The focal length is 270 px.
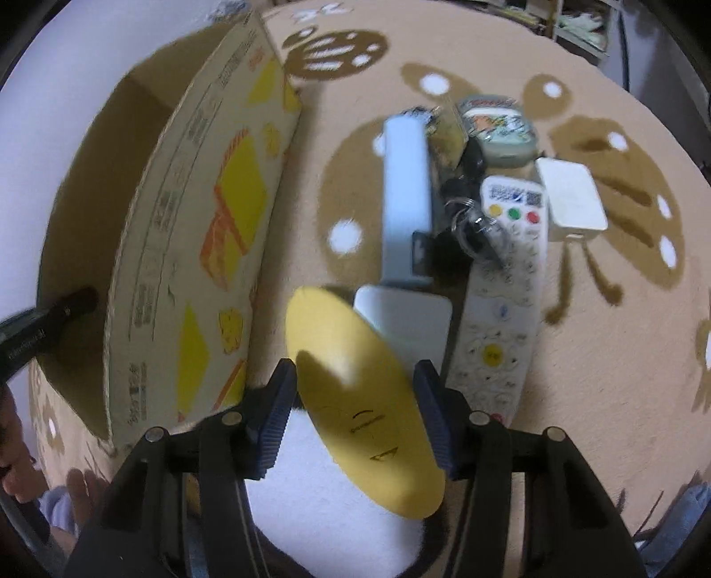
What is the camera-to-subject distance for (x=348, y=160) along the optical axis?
176mm

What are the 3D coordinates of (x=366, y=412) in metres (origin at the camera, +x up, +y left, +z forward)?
(-0.051, -0.006, 0.113)

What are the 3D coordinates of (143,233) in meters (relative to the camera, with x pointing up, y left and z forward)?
(0.022, 0.074, 0.074)

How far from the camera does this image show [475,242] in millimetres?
130

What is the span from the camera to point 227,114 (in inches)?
4.07

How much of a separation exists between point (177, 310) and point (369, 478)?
115 millimetres

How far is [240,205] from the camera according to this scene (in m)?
0.133

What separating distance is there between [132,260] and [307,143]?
16.1cm

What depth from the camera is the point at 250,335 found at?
172 mm

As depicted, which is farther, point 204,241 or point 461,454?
point 204,241

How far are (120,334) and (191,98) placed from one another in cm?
9.6

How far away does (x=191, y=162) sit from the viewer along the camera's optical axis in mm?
90

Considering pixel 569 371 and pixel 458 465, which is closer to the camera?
pixel 458 465

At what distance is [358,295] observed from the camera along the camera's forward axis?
129 mm

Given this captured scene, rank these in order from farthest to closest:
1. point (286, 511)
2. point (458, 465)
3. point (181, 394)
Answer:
point (286, 511) → point (181, 394) → point (458, 465)

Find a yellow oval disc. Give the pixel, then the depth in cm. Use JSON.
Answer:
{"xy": [364, 400], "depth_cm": 11.4}

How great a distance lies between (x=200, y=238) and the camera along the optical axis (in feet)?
0.349

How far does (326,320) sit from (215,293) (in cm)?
5.7
